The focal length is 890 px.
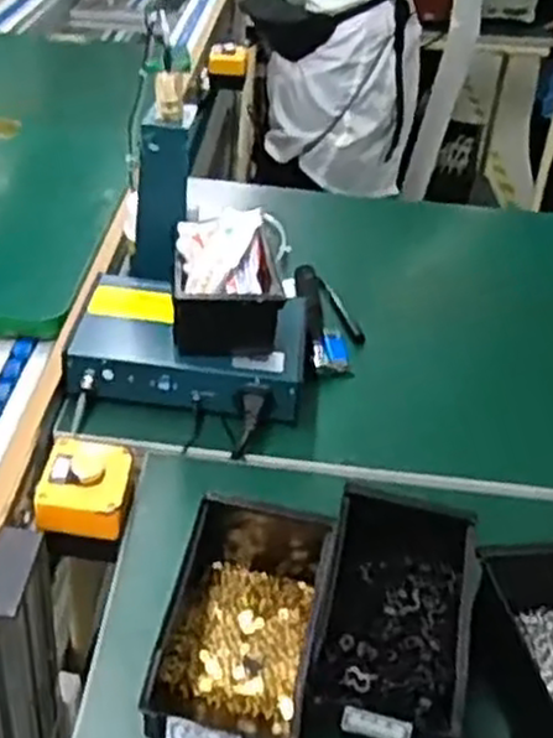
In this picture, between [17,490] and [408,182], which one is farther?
[408,182]

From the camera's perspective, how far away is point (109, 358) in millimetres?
844

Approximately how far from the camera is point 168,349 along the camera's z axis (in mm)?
856

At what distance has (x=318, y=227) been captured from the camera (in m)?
1.317

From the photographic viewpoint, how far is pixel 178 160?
0.954m

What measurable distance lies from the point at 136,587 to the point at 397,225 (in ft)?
2.497

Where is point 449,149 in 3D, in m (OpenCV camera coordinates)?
(0.445, -0.564, 2.281)

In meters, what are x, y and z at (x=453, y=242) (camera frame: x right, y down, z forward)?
(0.257, -0.185, 1.304)

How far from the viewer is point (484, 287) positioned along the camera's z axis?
1.308m

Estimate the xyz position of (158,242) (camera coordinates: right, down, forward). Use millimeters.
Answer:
(-132, -142, 989)

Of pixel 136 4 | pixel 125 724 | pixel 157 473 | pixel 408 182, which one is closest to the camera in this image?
pixel 125 724

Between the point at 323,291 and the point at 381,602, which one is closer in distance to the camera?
the point at 381,602

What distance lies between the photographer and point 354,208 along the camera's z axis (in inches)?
51.88

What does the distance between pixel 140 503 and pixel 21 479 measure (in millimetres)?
107

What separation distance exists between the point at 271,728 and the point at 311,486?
0.249 meters

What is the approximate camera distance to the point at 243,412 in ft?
2.762

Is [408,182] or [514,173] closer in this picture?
[408,182]

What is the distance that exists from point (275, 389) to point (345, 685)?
0.285m

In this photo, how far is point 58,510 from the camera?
719 millimetres

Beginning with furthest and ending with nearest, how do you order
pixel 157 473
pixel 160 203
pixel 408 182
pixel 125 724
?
pixel 408 182
pixel 160 203
pixel 157 473
pixel 125 724

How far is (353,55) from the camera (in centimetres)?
159.5

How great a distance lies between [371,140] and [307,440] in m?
0.981

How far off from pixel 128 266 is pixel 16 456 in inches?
13.59
